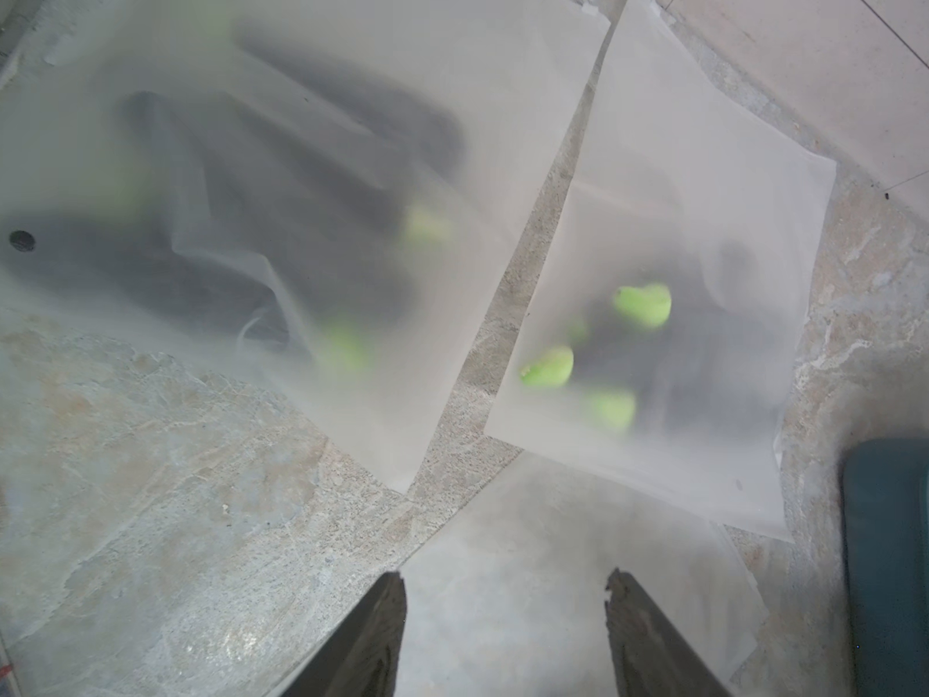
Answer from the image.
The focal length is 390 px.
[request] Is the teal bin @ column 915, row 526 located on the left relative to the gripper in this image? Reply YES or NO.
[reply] NO
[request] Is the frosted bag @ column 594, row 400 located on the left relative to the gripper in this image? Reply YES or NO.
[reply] NO
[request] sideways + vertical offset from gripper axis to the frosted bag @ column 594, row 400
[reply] You'd move 6.2 centimeters right and 5.8 centimeters down.
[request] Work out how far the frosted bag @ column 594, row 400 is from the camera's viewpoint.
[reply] The frosted bag @ column 594, row 400 sits about 27.7 centimeters away.
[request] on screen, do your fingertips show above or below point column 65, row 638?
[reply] The fingertips appear above point column 65, row 638 in the picture.
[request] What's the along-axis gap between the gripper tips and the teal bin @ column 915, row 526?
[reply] Approx. 16.9 centimeters.
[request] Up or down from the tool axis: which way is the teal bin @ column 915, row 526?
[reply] It's down.
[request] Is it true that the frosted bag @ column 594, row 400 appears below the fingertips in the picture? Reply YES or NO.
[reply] NO.
